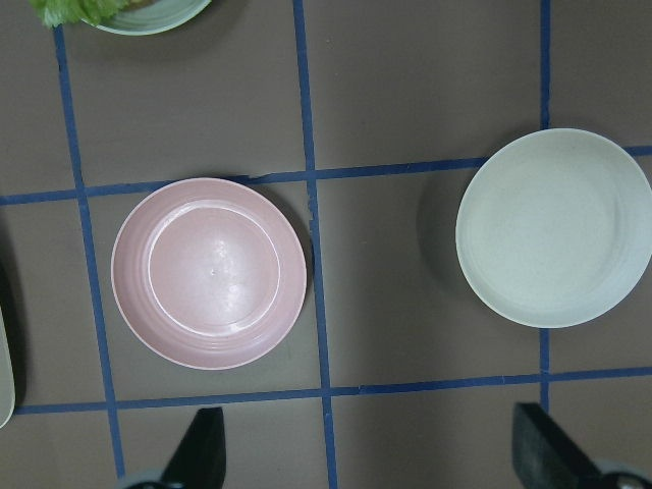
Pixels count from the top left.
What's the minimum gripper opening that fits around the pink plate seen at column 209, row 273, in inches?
8.0 inches
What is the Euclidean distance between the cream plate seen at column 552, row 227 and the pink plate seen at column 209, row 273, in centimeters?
36.4 centimeters
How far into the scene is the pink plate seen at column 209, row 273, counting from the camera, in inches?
20.0 inches
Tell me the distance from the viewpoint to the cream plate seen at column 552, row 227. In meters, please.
0.490 meters
